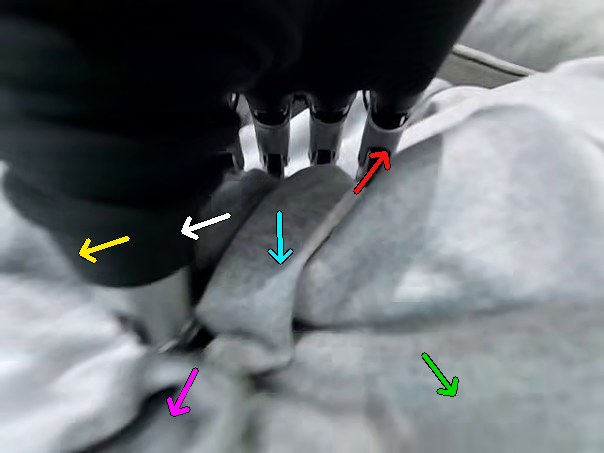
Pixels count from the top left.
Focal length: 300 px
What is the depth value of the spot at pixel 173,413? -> About 0.073 m from the camera.
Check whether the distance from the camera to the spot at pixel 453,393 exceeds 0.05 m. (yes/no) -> yes
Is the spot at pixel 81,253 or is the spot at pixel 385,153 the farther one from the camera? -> The spot at pixel 385,153, I'd say.
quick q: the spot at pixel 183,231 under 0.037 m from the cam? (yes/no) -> no
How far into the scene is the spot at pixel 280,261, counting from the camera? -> 0.079 m.
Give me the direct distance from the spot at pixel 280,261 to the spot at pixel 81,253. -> Approximately 0.045 m.
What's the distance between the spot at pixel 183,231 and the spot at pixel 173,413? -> Straight line: 0.045 m.
